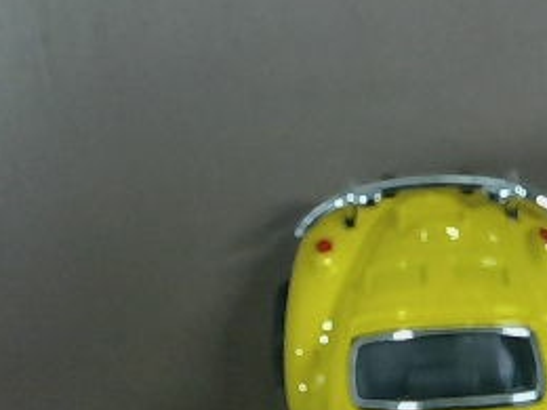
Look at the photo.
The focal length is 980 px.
distance camera the point at (299, 171)
Roughly is fine. Write numbers in words. Answer: sixteen centimetres
Quick one: depth of the point at (95, 280)? Roughly is fine. Write numbers in words. Answer: seventeen centimetres
How far is the point at (512, 299) from where the picture was taken? Roughly is fine. Write numbers in words. Answer: fourteen centimetres
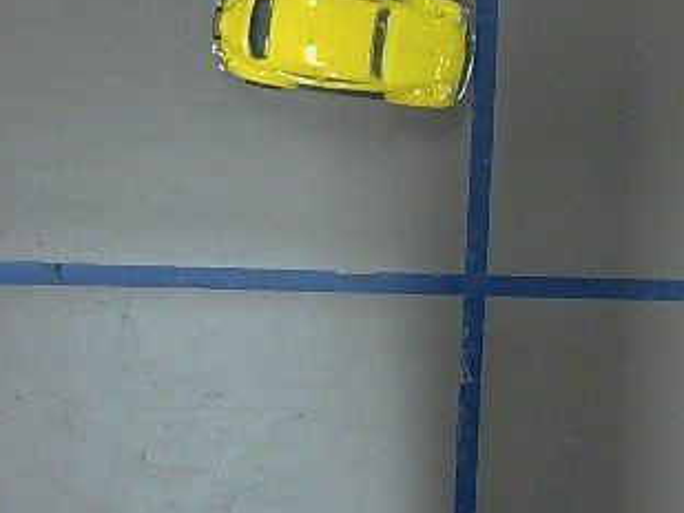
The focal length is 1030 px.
distance camera the point at (616, 270)
Roughly is fine. Write numbers in words. Answer: forty-seven centimetres
Quick one: depth of the point at (169, 343)? Roughly is fine. Write numbers in words. Answer: forty-eight centimetres
How far is the point at (605, 489) from where the picture was taken? Roughly is fine. Write numbers in words. Answer: forty-nine centimetres
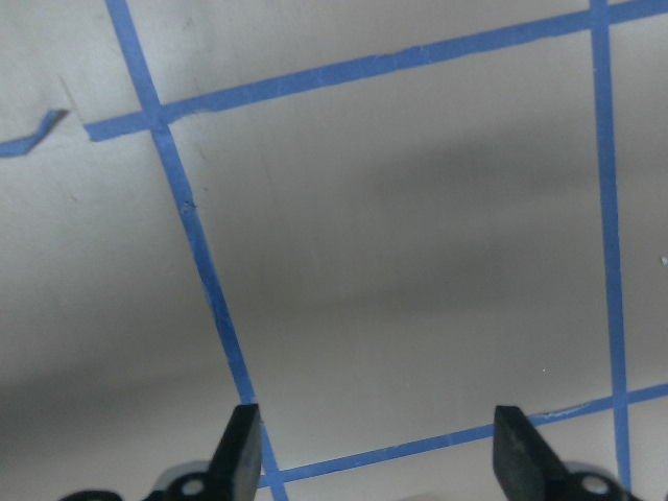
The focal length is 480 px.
distance camera the point at (379, 468)
Roughly is fine. Write numbers in words. Answer: thirty-three centimetres
Quick one: depth of the point at (54, 47)? Roughly is fine. Write numbers in words. Answer: twenty-five centimetres
How far is the point at (200, 326) from where the picture was taken? Roughly is fine. Write numbers in words. Answer: twenty-nine centimetres
